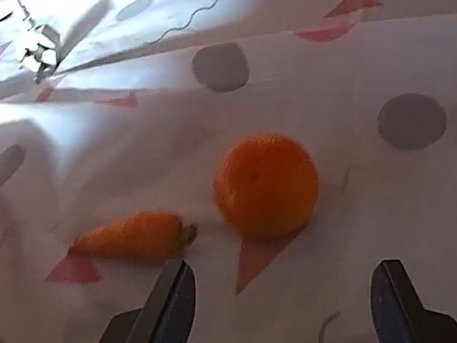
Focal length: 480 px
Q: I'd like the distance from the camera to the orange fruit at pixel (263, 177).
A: Along the camera's viewing axis, the orange fruit at pixel (263, 177) is 16.6 centimetres out.
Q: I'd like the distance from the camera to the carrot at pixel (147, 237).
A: Along the camera's viewing axis, the carrot at pixel (147, 237) is 17.7 centimetres out.
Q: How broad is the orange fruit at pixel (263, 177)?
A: The orange fruit at pixel (263, 177) measures 3.8 centimetres across.
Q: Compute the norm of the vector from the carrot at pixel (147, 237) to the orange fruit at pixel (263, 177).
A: The distance of the carrot at pixel (147, 237) from the orange fruit at pixel (263, 177) is about 5.2 centimetres.
